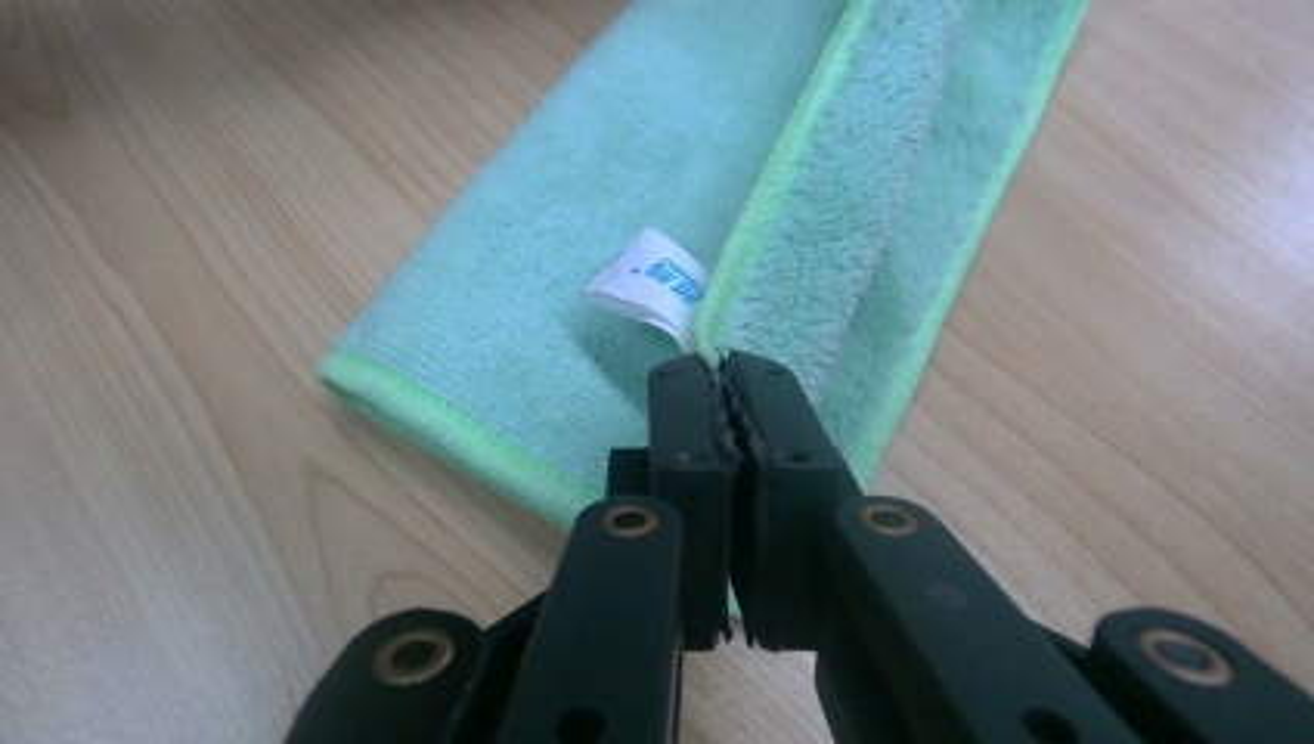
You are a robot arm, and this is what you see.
Can I get the width of the white tag at (649, 280), in centimetres? -> 2.1
Estimate the distance between the camera and the cloth at (621, 187). Measure in centimetres. -> 17.6
